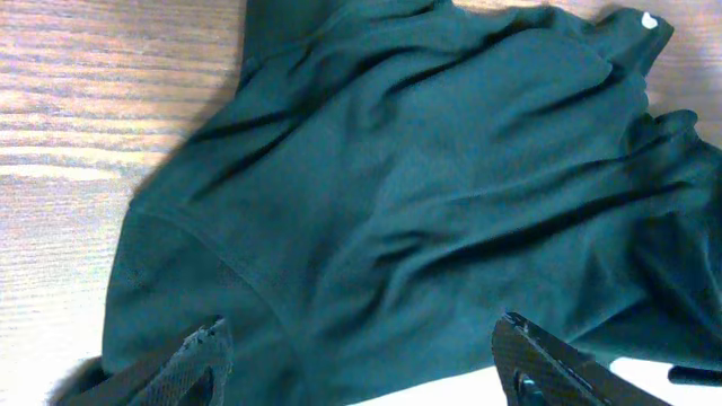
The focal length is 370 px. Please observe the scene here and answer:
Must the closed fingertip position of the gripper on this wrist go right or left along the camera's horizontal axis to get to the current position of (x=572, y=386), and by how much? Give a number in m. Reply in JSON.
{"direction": "right", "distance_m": 0.037}

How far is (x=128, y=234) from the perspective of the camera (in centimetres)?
23.7

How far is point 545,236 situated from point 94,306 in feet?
1.163

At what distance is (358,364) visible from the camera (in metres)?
0.278

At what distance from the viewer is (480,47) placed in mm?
306

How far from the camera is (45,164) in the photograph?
0.222 m

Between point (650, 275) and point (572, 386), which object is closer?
point (572, 386)

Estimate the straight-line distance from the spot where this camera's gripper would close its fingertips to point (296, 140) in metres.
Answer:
0.180

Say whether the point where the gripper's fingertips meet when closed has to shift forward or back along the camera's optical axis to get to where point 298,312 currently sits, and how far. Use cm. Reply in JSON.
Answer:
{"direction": "forward", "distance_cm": 16.8}

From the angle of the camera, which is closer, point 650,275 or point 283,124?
point 283,124

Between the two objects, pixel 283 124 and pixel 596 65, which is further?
pixel 596 65

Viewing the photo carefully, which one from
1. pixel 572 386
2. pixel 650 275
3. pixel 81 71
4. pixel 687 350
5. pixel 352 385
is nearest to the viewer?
pixel 572 386

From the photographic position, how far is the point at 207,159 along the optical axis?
24.6 cm

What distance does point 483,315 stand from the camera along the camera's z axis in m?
0.308

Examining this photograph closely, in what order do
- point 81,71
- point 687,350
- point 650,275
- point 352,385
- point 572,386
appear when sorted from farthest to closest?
point 650,275 > point 687,350 > point 352,385 > point 81,71 > point 572,386

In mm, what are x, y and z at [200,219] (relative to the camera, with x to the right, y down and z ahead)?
(-111, 11, 248)

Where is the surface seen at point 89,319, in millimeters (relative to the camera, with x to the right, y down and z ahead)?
(-176, 75, 233)

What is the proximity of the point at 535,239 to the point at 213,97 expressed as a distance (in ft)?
0.945

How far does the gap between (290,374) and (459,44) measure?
288 mm

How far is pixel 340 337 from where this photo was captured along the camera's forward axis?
0.886 feet

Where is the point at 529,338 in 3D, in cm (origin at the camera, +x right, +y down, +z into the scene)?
(3.6, 2.9, 7.8)

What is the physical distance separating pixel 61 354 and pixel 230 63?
21.8 cm

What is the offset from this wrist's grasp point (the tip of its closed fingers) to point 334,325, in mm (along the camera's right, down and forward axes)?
(-20, 56, 173)

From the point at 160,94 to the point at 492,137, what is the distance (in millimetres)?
251

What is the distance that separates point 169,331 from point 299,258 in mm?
99

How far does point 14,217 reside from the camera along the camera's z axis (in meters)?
0.218

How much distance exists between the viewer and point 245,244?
25.6cm
